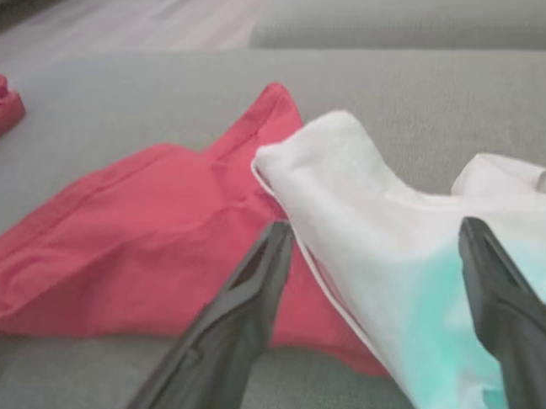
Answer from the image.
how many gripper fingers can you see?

two fingers

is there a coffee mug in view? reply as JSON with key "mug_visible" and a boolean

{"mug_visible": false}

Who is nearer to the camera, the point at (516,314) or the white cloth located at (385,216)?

point at (516,314)

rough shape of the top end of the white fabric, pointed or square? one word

Pointed

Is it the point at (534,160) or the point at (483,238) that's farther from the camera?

point at (534,160)

